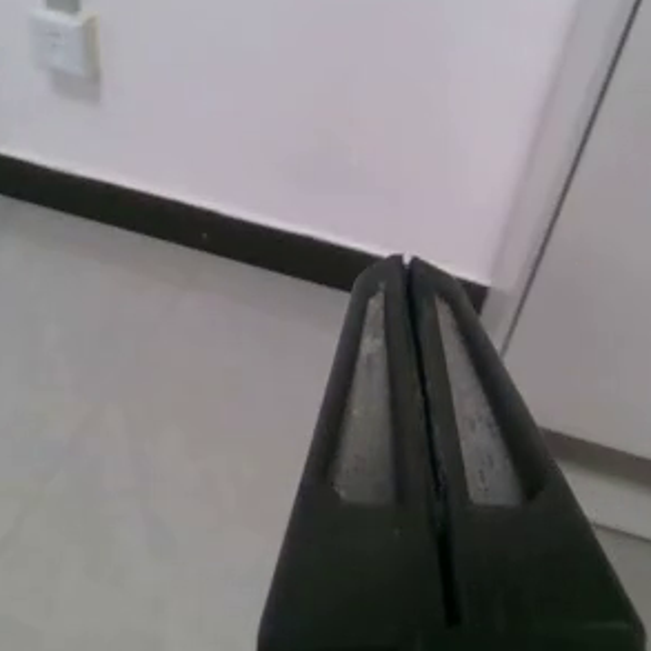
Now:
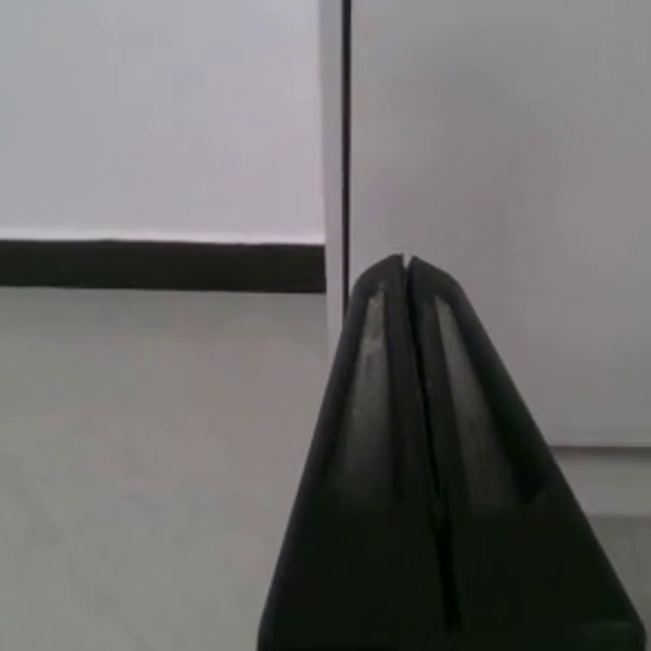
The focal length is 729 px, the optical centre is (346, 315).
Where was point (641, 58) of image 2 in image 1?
out of view
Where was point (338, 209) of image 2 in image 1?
[559, 229]
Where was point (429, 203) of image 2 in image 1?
[619, 238]
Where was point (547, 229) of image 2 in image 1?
out of view
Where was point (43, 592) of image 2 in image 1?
[217, 478]
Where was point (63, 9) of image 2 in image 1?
[354, 62]
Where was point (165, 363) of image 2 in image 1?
[334, 340]
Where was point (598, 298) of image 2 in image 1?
out of view
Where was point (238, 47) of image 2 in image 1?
[469, 117]
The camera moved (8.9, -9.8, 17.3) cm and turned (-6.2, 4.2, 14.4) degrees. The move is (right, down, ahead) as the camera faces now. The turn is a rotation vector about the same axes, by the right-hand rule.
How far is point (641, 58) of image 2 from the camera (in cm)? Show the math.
In image 1: out of view, so can't triangulate
Depth ≈ 27.8 cm
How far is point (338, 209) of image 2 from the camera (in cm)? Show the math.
In image 1: (559, 229)
Lens distortion: small
Corrected for the turn = (559, 229) rotated by (6.2, -4.2, -14.4) degrees = (469, 106)
Disparity in x = 469 − 338 = 131 px
Pixels from centre = 469 − 346 = 123 px
Depth = (focal length × move right − pixels from centre × move ahead) ÷ disparity = (729 × 8.9 − 123 × 17.3) ÷ 131 = (6488.1 − 2127.9) ÷ 131 = 4360.2 ÷ 131 = 33.3 cm
